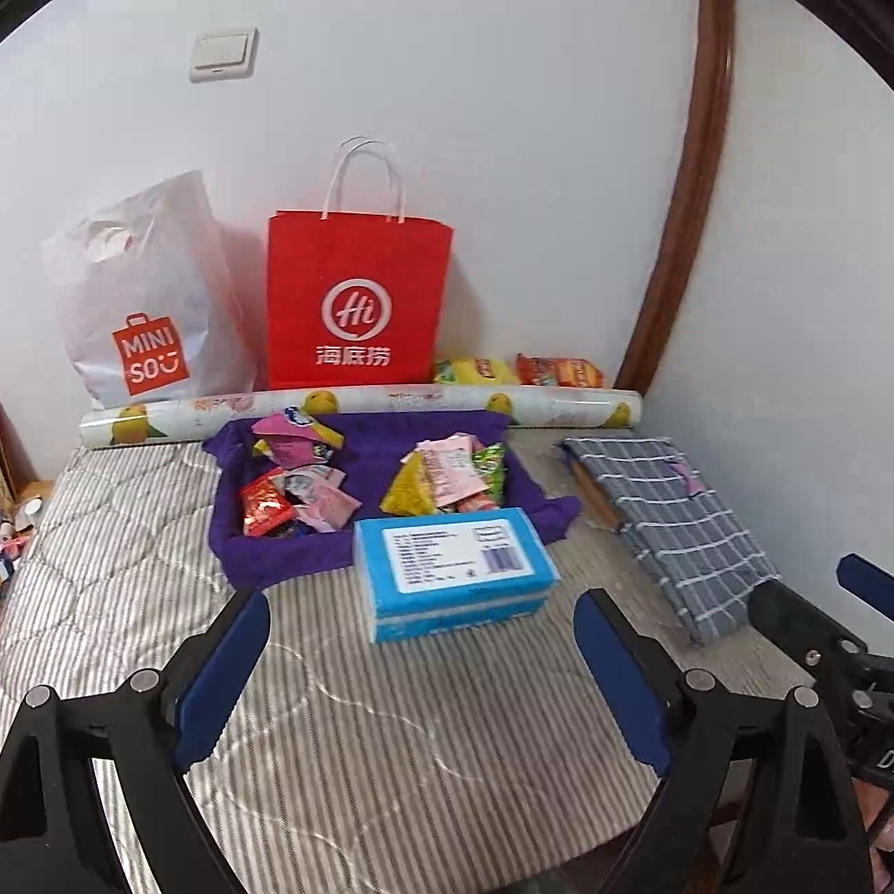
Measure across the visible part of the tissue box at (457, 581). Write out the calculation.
Actual span ≈ 9.9 cm
Opposite edges: (449, 514), (464, 627)
Span in pixels = √((464 - 449)² + (627 - 514)²) = 114 px
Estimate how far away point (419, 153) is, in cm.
46.7
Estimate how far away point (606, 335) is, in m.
0.757
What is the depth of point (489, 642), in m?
0.338
